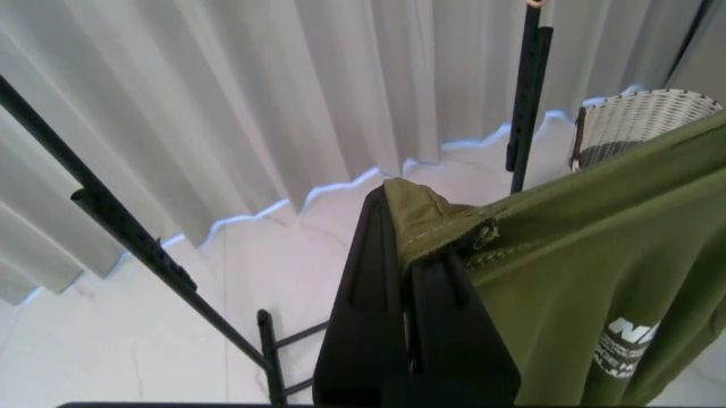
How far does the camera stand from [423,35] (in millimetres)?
1149

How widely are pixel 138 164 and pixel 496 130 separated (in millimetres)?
1352

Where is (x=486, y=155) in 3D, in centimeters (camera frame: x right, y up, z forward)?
(50.9, 19.7, 150.2)

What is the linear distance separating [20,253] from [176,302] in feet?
1.86

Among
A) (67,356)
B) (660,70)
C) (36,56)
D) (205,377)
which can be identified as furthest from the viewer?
(660,70)

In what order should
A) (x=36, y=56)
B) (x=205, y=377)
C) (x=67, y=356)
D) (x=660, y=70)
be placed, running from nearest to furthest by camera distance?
(x=36, y=56)
(x=205, y=377)
(x=67, y=356)
(x=660, y=70)

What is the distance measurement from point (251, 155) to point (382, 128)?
488 mm

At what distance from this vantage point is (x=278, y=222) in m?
1.46

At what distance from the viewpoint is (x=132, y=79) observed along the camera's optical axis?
104.1cm

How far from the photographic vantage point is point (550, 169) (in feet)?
4.56

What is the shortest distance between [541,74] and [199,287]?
123.8cm

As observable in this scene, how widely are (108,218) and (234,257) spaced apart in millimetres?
847

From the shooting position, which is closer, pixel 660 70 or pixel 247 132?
pixel 247 132

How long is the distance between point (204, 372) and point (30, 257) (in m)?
0.80

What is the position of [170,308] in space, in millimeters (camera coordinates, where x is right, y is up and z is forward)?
(-662, -365, 1265)

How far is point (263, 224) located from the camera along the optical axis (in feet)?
4.81

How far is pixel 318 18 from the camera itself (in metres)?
1.07

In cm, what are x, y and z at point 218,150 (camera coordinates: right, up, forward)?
(-49.4, 18.6, 126.5)

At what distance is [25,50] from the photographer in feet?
2.87

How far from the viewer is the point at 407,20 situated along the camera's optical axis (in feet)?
3.72

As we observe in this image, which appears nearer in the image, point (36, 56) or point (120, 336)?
point (36, 56)

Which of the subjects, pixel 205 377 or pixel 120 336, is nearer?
pixel 205 377

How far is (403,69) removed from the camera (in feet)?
4.04
